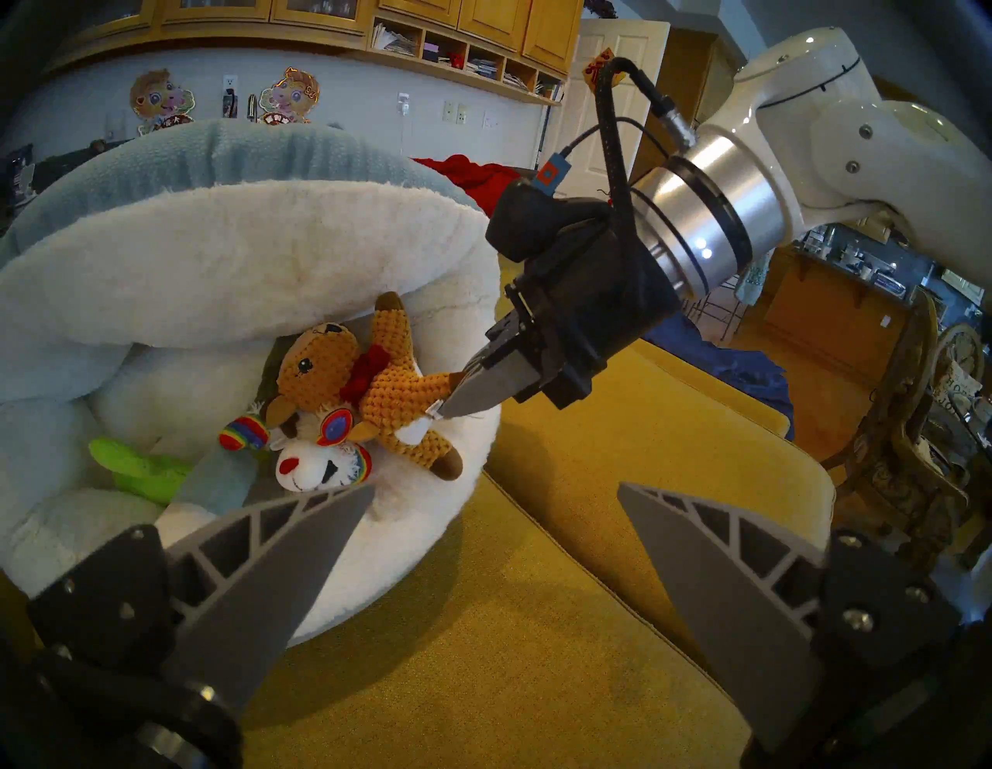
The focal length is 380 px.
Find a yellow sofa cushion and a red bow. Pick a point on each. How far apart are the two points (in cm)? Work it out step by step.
Yellow sofa cushion: pixel (497, 658), depth ≈ 30.2 cm
Red bow: pixel (370, 361), depth ≈ 28.9 cm
Gap in the image plane ≈ 27.2 cm
Depth gap = 30.2 - 28.9 = 1.3 cm
Total distance = √(gap in the image plane² + depth gap²) = √(27.2² + 1.3²) = 27.2 cm
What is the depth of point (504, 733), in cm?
25.1
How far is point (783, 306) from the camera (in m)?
3.501
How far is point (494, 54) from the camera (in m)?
1.719
